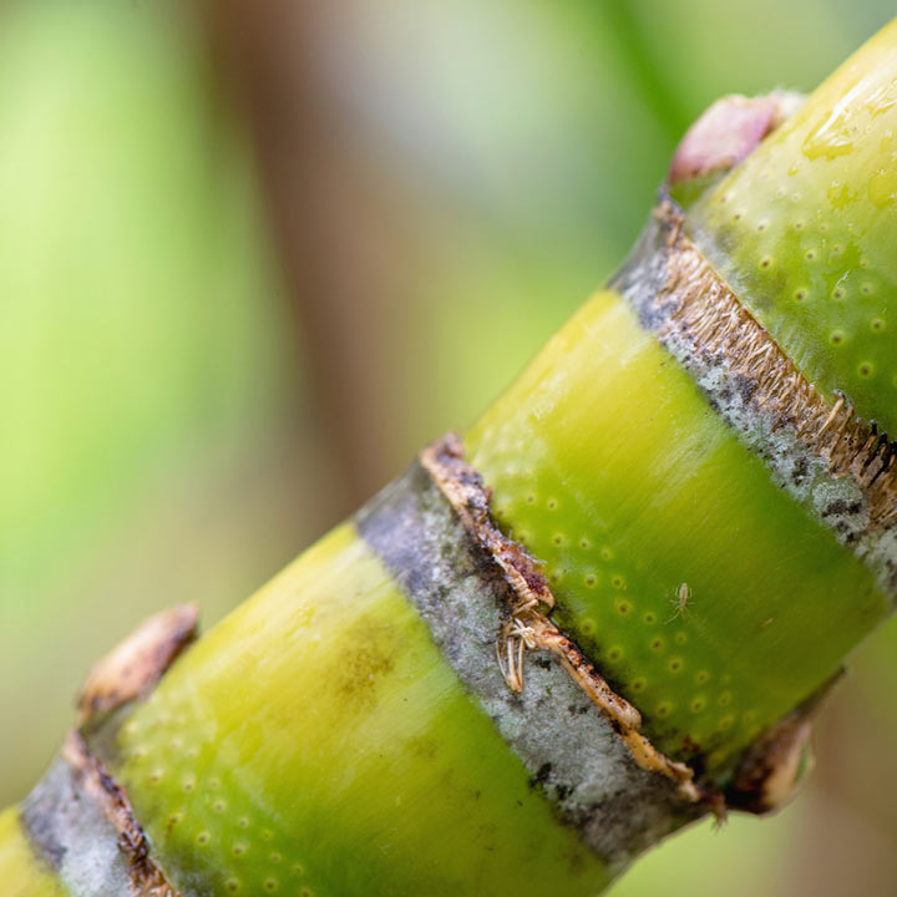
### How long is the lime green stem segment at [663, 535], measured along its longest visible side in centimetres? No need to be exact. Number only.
3

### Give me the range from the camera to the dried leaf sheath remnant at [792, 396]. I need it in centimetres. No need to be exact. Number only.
14

